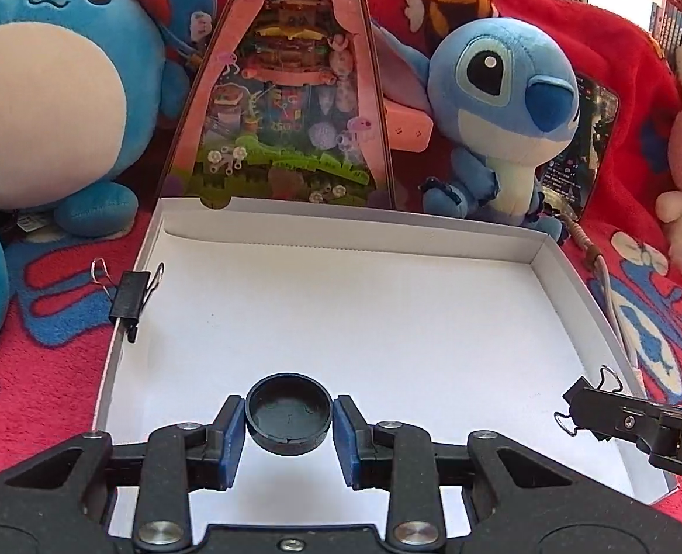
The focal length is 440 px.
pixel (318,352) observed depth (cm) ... 24
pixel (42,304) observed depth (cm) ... 22
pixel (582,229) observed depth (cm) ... 45
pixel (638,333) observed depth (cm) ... 32
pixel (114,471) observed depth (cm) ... 8
